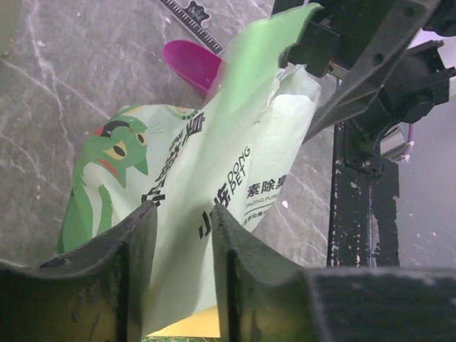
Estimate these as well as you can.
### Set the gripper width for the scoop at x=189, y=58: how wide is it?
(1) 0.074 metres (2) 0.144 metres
(1)

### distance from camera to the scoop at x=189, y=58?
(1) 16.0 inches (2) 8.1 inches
(1)

